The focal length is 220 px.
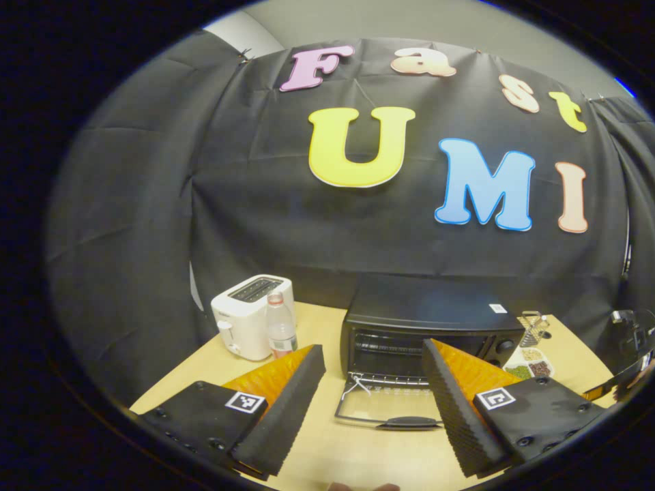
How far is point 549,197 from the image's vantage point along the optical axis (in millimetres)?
443

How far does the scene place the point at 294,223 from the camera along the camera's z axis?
73.0 cm

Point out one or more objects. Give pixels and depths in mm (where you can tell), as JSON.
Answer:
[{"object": "white toaster", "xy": [246, 315], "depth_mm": 423}, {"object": "black electric oven", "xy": [432, 326], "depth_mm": 315}, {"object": "water bottle", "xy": [281, 332]}]

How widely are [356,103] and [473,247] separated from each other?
2.252 ft

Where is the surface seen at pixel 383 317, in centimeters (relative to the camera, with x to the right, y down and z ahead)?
(9.6, 14.6, 35.9)

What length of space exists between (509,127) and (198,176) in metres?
1.230

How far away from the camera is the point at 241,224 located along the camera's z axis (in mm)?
784

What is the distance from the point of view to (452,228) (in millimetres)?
597

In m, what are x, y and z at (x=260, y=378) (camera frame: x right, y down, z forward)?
(-0.040, 0.078, 0.092)

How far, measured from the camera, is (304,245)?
29.11 inches

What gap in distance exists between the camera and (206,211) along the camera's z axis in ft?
2.628

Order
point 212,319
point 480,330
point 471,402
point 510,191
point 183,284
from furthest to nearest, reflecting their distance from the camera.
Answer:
point 212,319 → point 183,284 → point 510,191 → point 480,330 → point 471,402

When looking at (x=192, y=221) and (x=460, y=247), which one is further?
(x=192, y=221)

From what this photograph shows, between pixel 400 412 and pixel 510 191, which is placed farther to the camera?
pixel 510 191

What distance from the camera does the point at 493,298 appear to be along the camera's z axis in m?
0.394

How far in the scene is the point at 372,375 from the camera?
37.7cm

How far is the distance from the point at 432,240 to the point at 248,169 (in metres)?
0.706

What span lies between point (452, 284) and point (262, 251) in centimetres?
65.0
